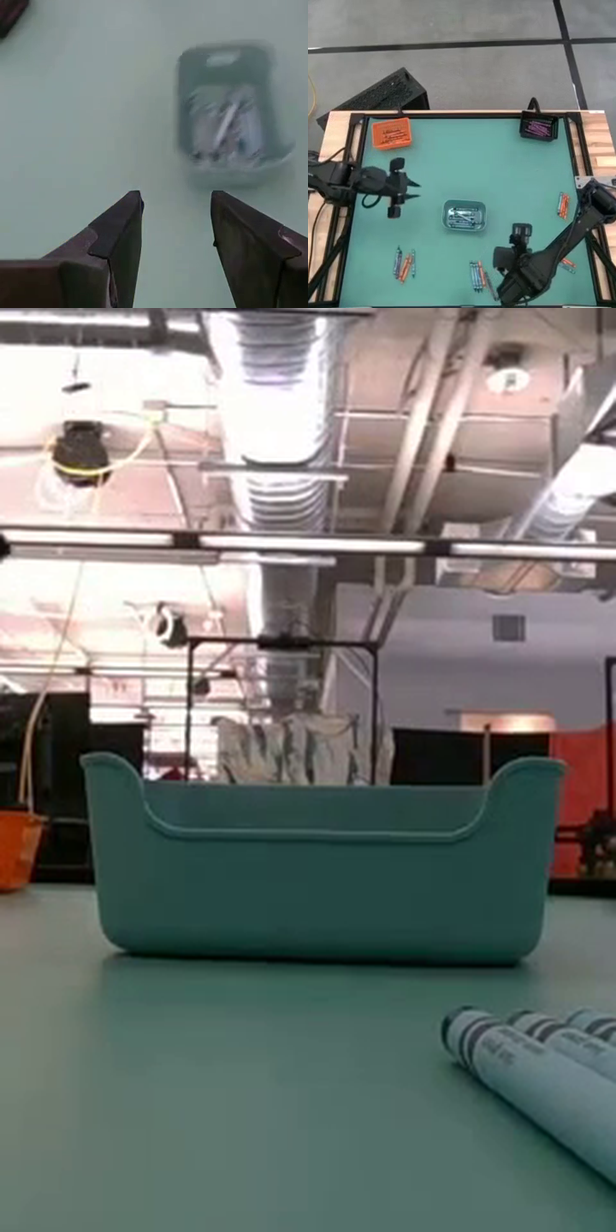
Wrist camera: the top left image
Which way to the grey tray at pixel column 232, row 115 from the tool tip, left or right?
To line up with the grey tray at pixel column 232, row 115, the gripper must shift right.
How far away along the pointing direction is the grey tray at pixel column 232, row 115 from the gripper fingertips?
The along-axis distance from the fingertips to the grey tray at pixel column 232, row 115 works out to 0.205m.
